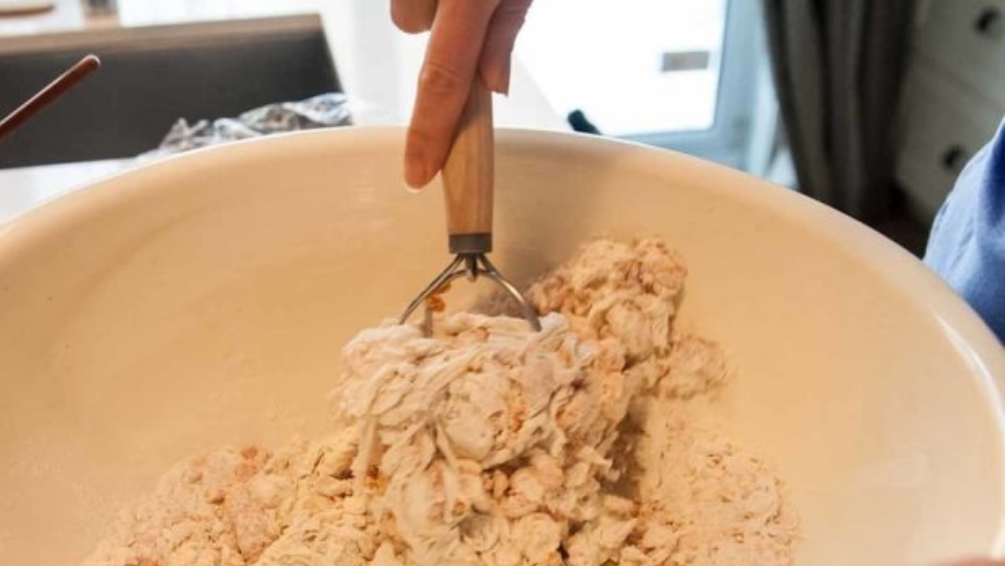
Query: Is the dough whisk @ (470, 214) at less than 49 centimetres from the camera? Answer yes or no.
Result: no
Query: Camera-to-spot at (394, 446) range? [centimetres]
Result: 88.0 centimetres
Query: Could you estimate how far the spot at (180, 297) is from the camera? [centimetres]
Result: 95.9 centimetres
